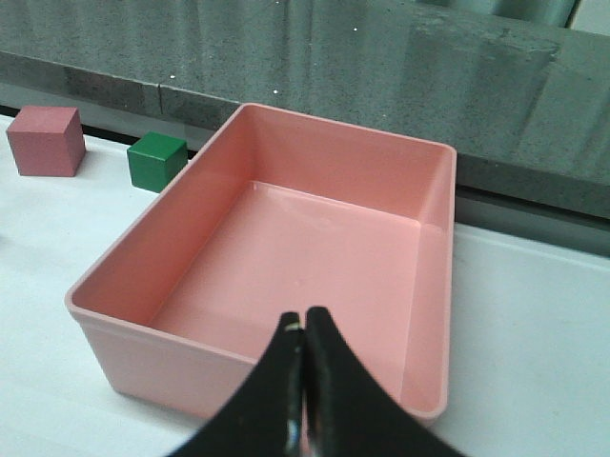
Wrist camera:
how far away is pixel (78, 84) from the camera in this shot
Roughly is fine.

58 cm

How far is pixel (318, 296) from me, looking through this camera? Roughly is fine.

45 cm

What's the depth to pixel (330, 368)? Roughly is fine.

8 cm

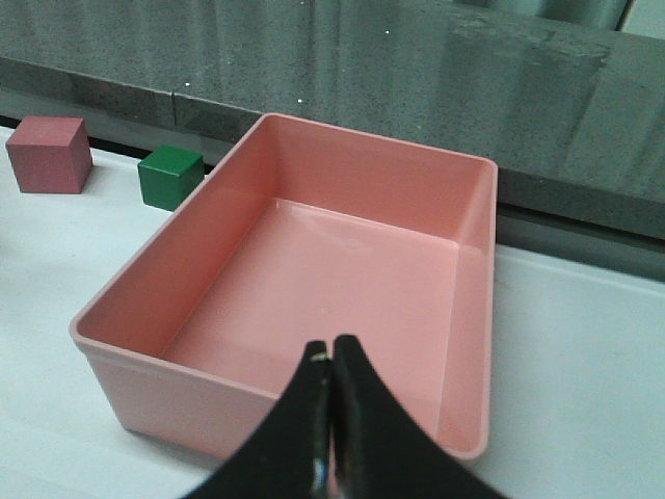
how far away is pixel (561, 204) from the camera in this shot
Roughly is fine.

52 cm

How far is pixel (40, 465) from me, looking through this camera? Roughly is fine.

33 cm

What's the depth to pixel (164, 152)? Roughly is fine.

55 cm

